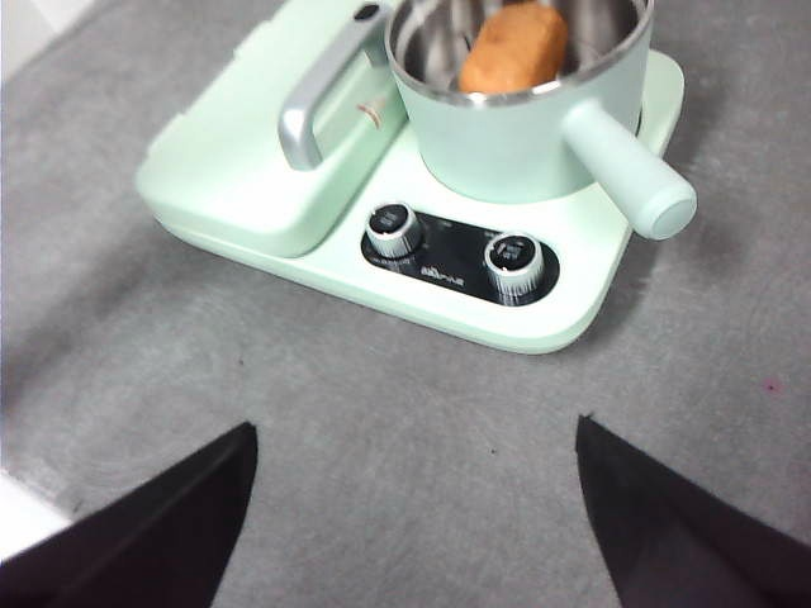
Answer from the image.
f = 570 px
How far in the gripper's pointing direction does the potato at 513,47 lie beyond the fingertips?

9.9 inches

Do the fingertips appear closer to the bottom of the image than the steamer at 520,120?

Yes

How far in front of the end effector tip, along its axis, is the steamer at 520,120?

8.7 inches

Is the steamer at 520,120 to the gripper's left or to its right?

Right

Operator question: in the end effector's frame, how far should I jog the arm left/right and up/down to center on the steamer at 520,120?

Right 2.2 inches, up 2.0 inches

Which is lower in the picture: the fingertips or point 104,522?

Point 104,522

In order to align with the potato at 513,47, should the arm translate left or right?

Right

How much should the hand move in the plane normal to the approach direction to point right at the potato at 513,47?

Right 2.2 inches, up 3.5 inches

